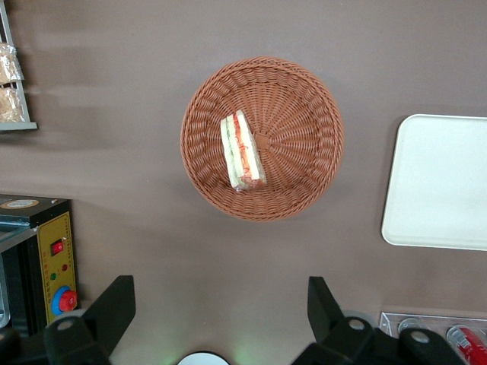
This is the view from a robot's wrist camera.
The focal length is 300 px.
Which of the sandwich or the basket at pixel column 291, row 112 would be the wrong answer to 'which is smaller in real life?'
the basket
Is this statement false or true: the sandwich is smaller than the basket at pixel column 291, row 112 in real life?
true
